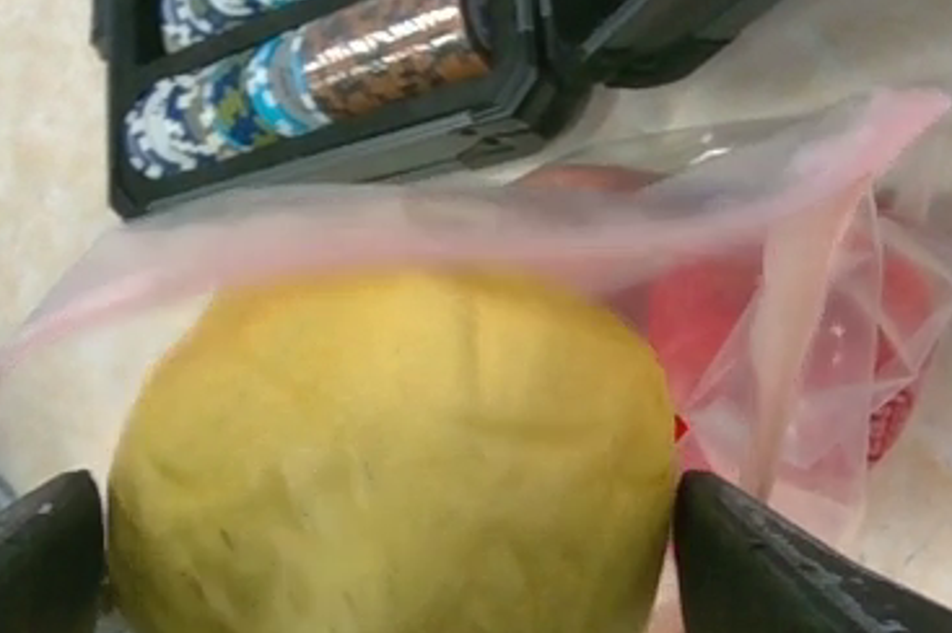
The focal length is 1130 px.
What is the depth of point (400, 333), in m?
0.129
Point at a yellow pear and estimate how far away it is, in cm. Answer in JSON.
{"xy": [392, 476], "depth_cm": 12.4}
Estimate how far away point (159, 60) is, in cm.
47.0
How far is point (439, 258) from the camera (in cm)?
13.6
